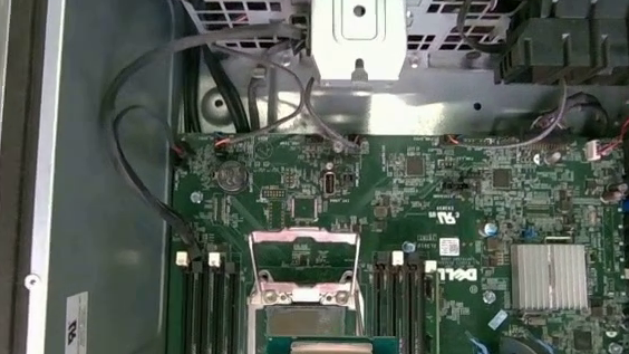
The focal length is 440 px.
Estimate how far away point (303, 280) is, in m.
0.291
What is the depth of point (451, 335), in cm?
28.7
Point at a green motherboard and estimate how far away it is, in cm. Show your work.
Position in the image: (476, 227)
Edges: (170, 276), (626, 294)
Size in the image = sqrt((626 - 170)**2 + (294 - 276)**2) = 456 px
True size ~ 30.1 cm
Distance = focal length * true size / size in the image = 440 * 30.1 / 456 = 29.0 cm
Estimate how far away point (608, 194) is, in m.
0.290
